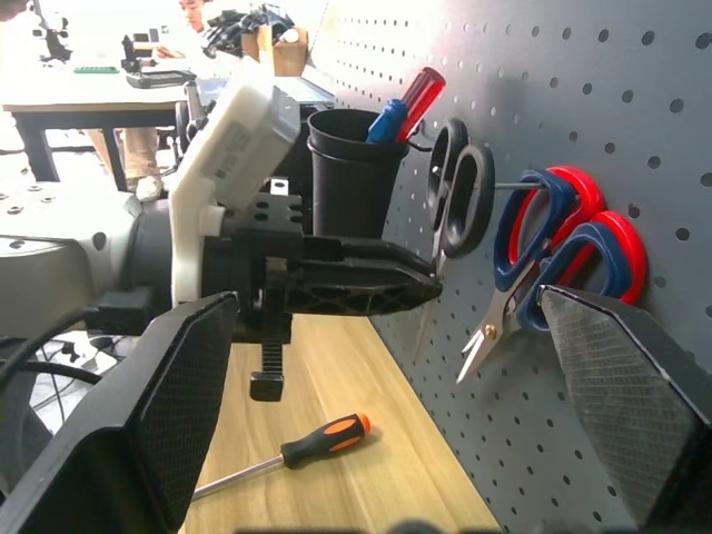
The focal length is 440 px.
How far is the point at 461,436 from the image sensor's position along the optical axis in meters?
0.381

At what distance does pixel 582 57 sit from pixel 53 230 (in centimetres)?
25.1

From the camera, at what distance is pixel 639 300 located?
0.204 metres

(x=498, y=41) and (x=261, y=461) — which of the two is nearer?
(x=498, y=41)

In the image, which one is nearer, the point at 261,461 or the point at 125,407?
the point at 125,407

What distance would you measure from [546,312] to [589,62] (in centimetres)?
17.0

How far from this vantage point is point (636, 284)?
0.640ft

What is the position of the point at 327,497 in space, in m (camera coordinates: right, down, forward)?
(-0.019, 0.190, 0.359)

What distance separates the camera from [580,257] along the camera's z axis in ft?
0.691

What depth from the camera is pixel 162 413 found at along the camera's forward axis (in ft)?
0.220

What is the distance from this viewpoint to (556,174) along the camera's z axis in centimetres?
23.1

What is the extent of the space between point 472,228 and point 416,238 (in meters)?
0.227

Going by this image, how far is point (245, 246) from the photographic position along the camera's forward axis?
176 mm

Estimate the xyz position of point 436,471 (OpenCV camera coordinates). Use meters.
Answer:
(0.075, 0.179, 0.383)

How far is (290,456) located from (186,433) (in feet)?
1.093

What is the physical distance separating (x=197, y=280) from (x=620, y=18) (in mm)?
217

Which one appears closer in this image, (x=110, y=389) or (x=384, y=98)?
(x=110, y=389)

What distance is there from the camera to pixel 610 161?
0.688 feet

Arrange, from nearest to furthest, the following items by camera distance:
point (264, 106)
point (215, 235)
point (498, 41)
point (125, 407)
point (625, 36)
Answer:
point (125, 407) < point (264, 106) < point (215, 235) < point (625, 36) < point (498, 41)

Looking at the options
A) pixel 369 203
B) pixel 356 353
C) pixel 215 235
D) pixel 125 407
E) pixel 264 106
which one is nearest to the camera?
pixel 125 407

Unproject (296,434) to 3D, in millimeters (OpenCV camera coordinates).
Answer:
(-51, 158, 411)

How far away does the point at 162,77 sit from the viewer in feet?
4.141

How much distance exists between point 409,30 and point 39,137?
3.432ft
